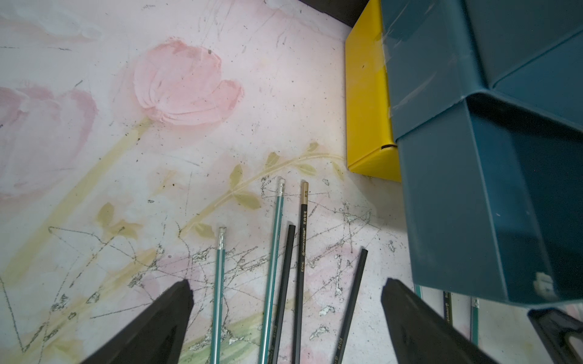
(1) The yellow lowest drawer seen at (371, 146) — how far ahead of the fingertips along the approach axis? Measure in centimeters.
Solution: 14.6 cm
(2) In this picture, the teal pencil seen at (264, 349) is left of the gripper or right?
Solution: left
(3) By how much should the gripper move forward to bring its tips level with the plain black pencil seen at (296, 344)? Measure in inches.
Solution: 1.6 in
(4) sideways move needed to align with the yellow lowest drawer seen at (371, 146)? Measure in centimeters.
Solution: right by 8.9 cm
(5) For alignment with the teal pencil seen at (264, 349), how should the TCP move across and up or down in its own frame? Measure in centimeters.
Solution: left by 2.0 cm; down by 12.0 cm
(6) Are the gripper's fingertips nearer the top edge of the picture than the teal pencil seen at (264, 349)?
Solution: yes
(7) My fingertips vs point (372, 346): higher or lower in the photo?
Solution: higher
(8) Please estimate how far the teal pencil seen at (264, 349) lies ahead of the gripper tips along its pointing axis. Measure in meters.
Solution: 0.034 m
